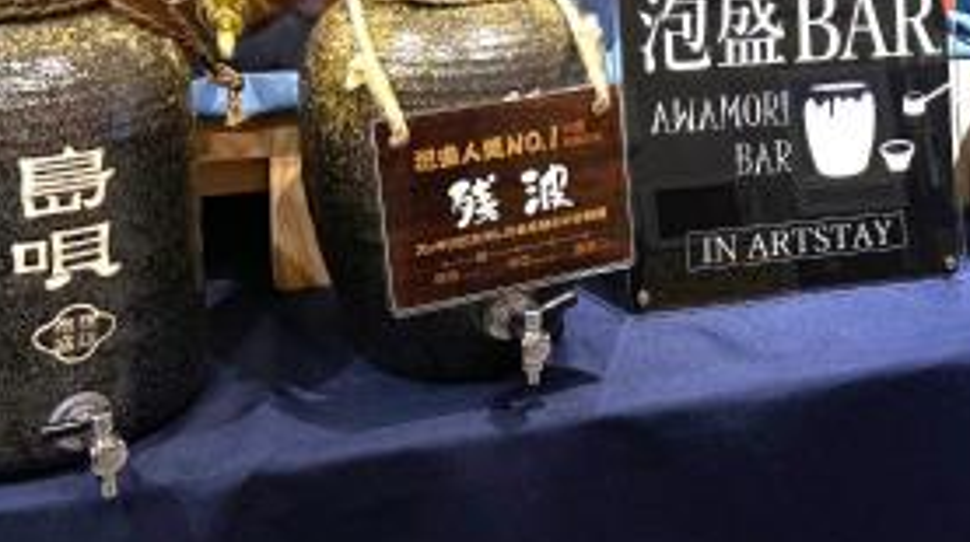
Query: Looking at the price tag label located at x=502, y=201, how wide is it?
Result: 0.5 feet
Query: Find the real distance, not the image one, between the dark glazed jar located at x=425, y=85 and the price tag label located at x=502, y=201.
Result: 0.3 feet
Query: What's the distance from my viewpoint to the price tag label located at x=502, y=201?
Result: 4.0 feet
Query: Which is nearer in depth, the dark glazed jar located at x=425, y=85 or the black sign located at x=786, y=113?
Result: The dark glazed jar
